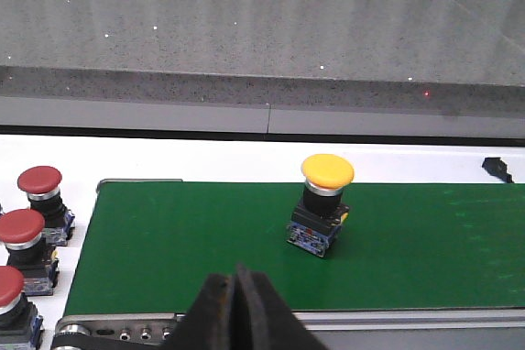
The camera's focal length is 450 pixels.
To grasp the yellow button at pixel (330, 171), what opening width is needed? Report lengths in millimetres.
Approx. 35 millimetres
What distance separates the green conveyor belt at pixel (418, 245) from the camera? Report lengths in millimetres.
Approx. 372 millimetres
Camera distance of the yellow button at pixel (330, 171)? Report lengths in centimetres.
Approx. 31.1 centimetres
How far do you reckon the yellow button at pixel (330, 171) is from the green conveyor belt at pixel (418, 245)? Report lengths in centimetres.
Approx. 11.9 centimetres
